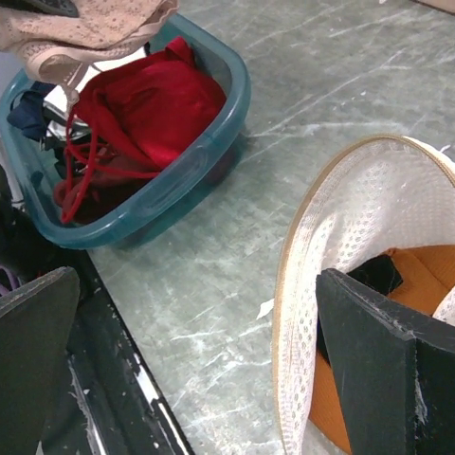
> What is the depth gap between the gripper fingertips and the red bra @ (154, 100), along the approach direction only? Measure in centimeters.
25.3 centimetres
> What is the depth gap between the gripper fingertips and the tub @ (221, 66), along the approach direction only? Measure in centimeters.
29.2 centimetres
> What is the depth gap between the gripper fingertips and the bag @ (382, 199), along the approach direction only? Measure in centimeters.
7.3 centimetres
